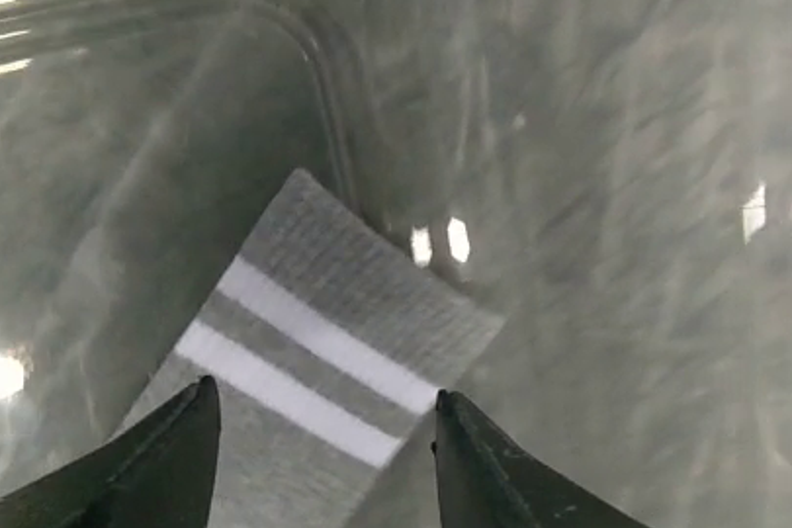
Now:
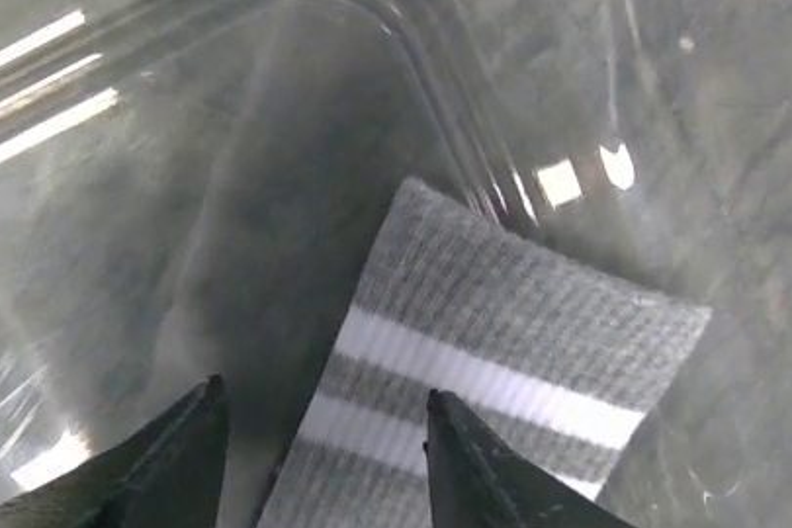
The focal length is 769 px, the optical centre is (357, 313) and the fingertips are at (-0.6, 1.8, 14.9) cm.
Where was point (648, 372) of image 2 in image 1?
[449, 357]
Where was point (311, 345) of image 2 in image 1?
[198, 281]
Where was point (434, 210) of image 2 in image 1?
[313, 196]
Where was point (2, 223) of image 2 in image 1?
out of view
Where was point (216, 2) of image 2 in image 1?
[181, 4]
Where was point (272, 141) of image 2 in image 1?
[202, 118]
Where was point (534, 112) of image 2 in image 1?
[403, 143]
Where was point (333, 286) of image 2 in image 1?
[224, 238]
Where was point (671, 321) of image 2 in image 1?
[473, 321]
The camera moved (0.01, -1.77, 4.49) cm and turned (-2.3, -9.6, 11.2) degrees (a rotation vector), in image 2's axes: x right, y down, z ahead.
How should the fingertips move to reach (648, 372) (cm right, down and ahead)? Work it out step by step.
Same point in image 1: (449, 357)
Lens distortion: small
Corrected for the turn = (449, 357) rotated by (2.3, 9.6, -11.2) degrees = (587, 295)
Parallax in y = 295 - 372 = -77 px
Pixels from centre = 295 - 313 = -18 px
Depth = (focal length × move down - pixels from centre × move ahead) / parallax = (769 × (-1.77) - (-18) × 4.49) / (-77) = (-1361.13 - (-80.82)) / (-77) = -1280.31 / (-77) = 16.6 cm
Right of the camera = (x - centre x) × depth / focal length = (648 - 357) × 16.6 / 769 = 6.3 cm
Down from the camera = (y - centre y) × depth / focal length = (372 - 313) × 16.6 / 769 = 1.3 cm
From the fingertips = (right, down, depth) - fingertips = (6.3, 1.3, 16.6) - (-0.6, 1.8, 14.9) = (6.9, -0.5, 1.7) cm
Would closing now pinch that exact spot? no
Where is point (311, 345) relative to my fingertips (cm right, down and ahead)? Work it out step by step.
Same point in image 1: (198, 281)
Lens distortion: small
Corrected for the turn = (198, 281) rotated by (2.3, 9.6, -11.2) degrees = (322, 270)
Parallax in y = 270 - 345 = -75 px
Pixels from centre = 270 - 313 = -43 px
Depth = (focal length × move down - pixels from centre × move ahead) / parallax = (769 × (-1.77) - (-43) × 4.49) / (-75) = (-1361.13 - (-193.07)) / (-75) = -1168.06 / (-75) = 15.6 cm
Right of the camera = (x - centre x) × depth / focal length = (311 - 357) × 15.6 / 769 = -0.9 cm
Down from the camera = (y - centre y) × depth / focal length = (345 - 313) × 15.6 / 769 = 0.6 cm
From the fingertips = (right, down, depth) - fingertips = (-0.9, 0.6, 15.6) - (-0.6, 1.8, 14.9) = (-0.3, -1.2, 0.7) cm
Would closing now pinch that exact spot? maybe
